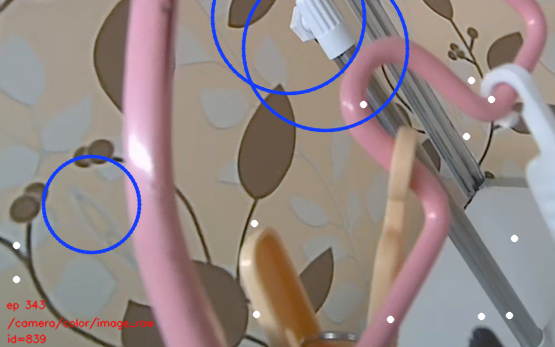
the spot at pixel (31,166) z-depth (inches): 23
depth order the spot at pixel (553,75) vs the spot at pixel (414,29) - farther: spot at pixel (414,29)
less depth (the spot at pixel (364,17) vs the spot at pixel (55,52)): spot at pixel (55,52)
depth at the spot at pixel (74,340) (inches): 24
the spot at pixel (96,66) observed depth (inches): 24
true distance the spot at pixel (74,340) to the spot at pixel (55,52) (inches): 12
